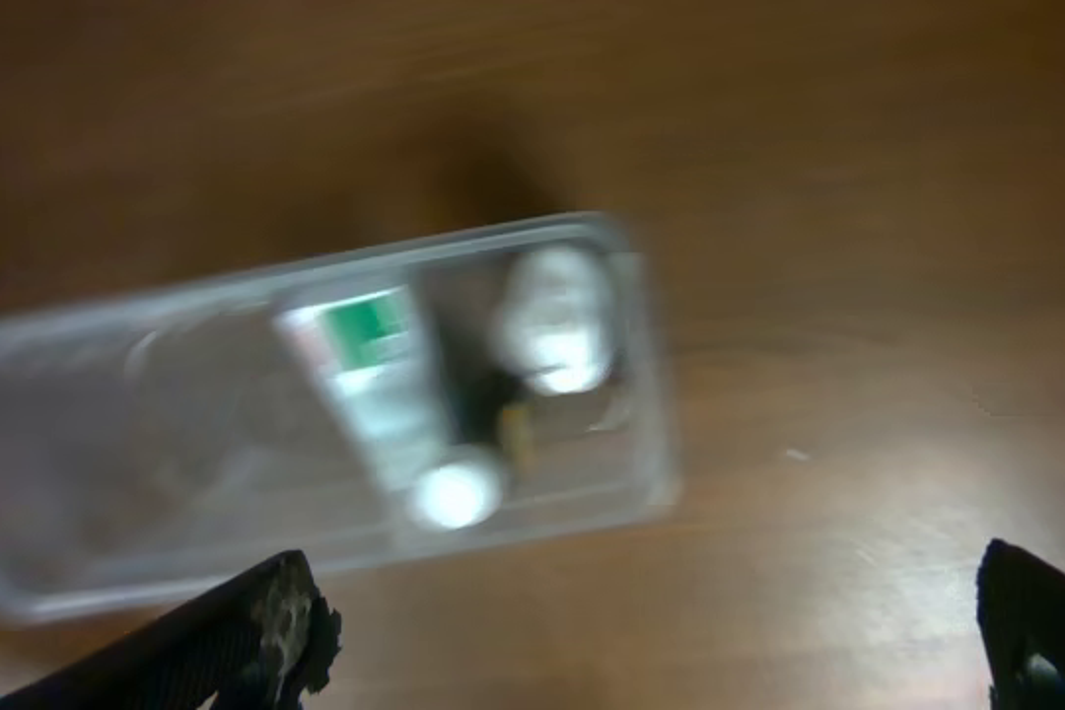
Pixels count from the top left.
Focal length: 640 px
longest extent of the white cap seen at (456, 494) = 42mm
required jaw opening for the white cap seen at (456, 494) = 27mm
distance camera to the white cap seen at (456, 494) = 259mm
